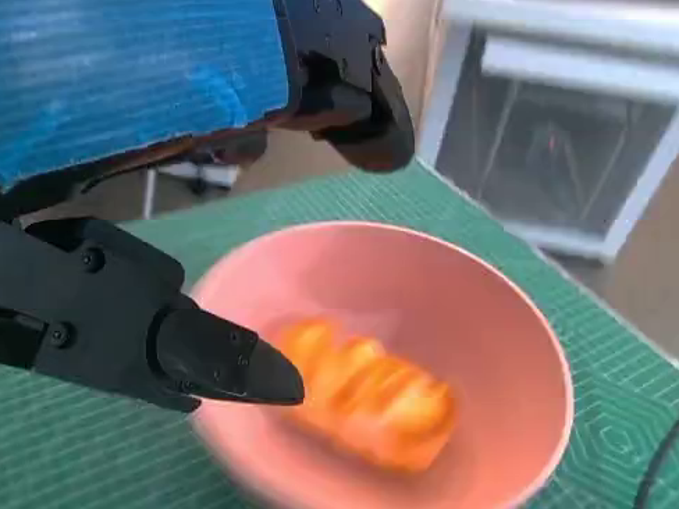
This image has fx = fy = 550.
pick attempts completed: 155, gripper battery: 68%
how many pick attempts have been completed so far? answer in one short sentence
155 pick attempts have been completed.
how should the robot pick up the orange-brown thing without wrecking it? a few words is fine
grip it gently, don't squeeze
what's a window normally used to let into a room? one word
light
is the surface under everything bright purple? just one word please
no
Which is farther from the spot the photo was taken from, the spot at pixel <457, 235> or the spot at pixel <118, 499>?
The spot at pixel <457, 235>.
